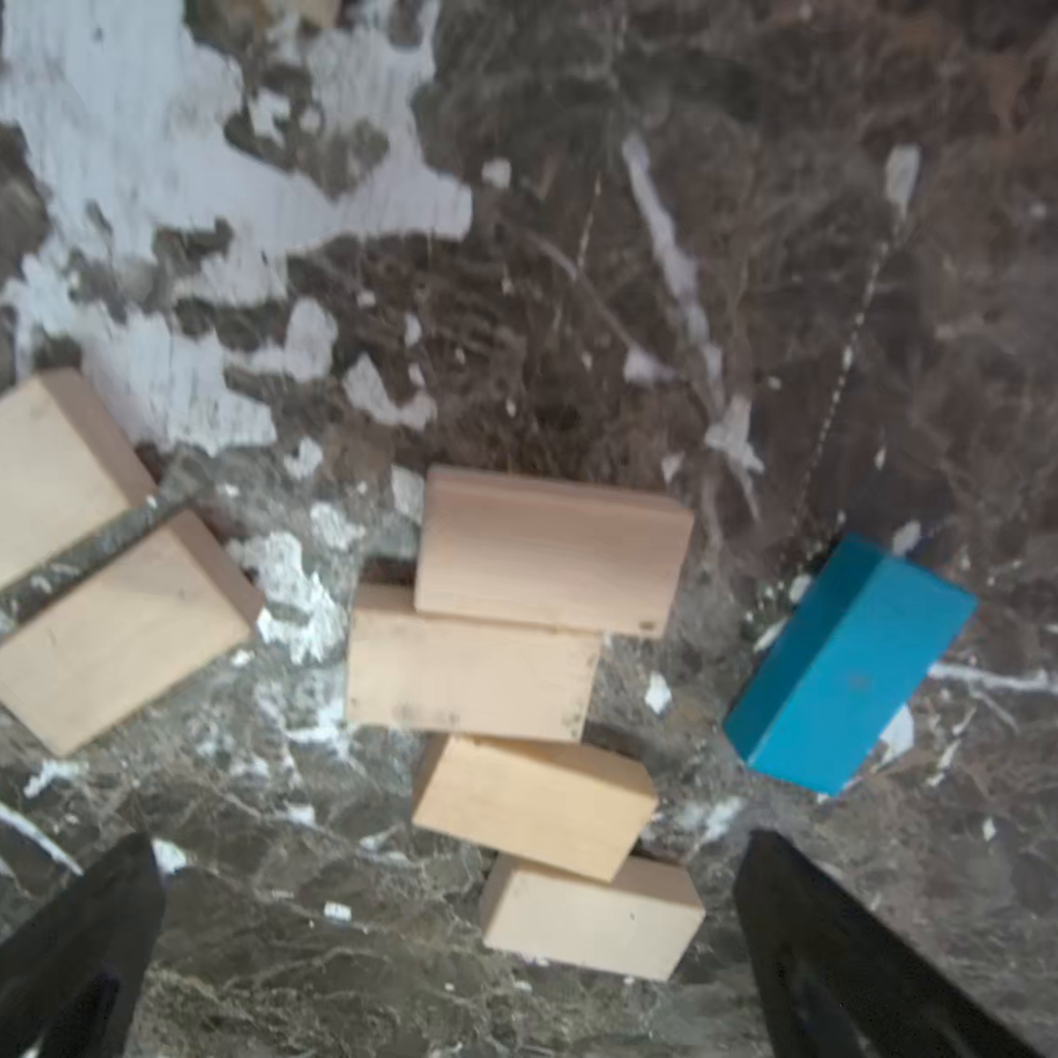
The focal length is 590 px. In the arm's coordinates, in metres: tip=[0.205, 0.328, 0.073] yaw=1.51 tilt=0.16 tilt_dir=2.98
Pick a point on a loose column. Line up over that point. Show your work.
Loose column: at (473, 674)
Going straight down, the gripper lands at: (447, 688)
Offset right in the picture ~ 0.006 m
Offset up in the picture ~ 0.003 m
Picture right, in the arm's axes = (cos(yaw), sin(yaw)) = (cos(1.51), sin(1.51)) = (0.061, 0.998)
Picture up, in the arm's axes = (-sin(yaw), cos(yaw)) = (-0.998, 0.061)
Move = offset right * picture right + offset up * picture up = 0.006 * (0.061, 0.998) + 0.003 * (-0.998, 0.061) = (-0.003, 0.006) m
New position = tip + move = (0.205, 0.328) + (-0.003, 0.006) = (0.202, 0.334) m
Length of the move = sqrt((-0.003)**2 + 0.006**2) = 0.007 m
Lined up to begin with (within 0.02 m)? 0.007 < 0.02, so yes
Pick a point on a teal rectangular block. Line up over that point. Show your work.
Teal rectangular block: at (847, 665)
Going straight down, the gripper lands at: (447, 688)
Offset right in the picture ~ 0.098 m
Offset up in the picture ~ 0.004 m
Picture right, in the arm's axes = (cos(yaw), sin(yaw)) = (cos(1.51), sin(1.51)) = (0.061, 0.998)
Picture up, in the arm's axes = (-sin(yaw), cos(yaw)) = (-0.998, 0.061)
Move = offset right * picture right + offset up * picture up = 0.098 * (0.061, 0.998) + 0.004 * (-0.998, 0.061) = (0.002, 0.098) m
New position = tip + move = (0.205, 0.328) + (0.002, 0.098) = (0.207, 0.426) m
Length of the move = sqrt(0.002**2 + 0.098**2) = 0.098 m
Lined up to begin with (within 0.02 m)? 0.098 >= 0.02, so no
